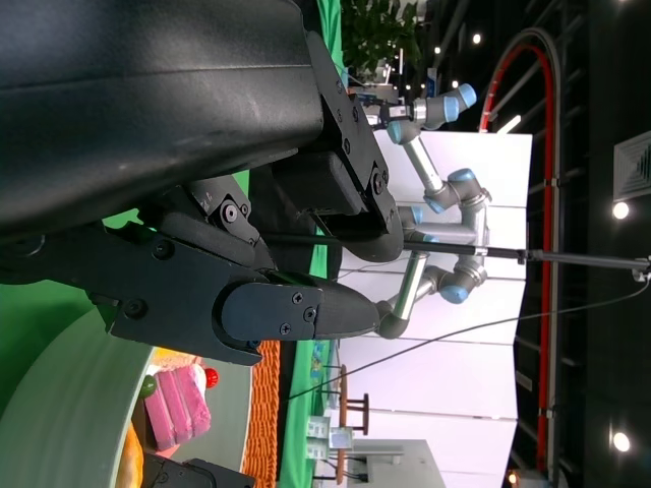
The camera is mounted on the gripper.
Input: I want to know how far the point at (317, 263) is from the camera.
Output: The point at (317, 263) sits about 1.05m away.
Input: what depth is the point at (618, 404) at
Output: Estimated at 3.49m.
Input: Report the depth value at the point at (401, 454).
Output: It's 1.56m away.
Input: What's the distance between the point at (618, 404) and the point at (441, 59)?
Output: Straight line: 5.79m.
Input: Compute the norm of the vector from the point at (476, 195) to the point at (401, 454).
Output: 1.16m
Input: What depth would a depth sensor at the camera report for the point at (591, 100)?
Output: Its depth is about 3.98m.
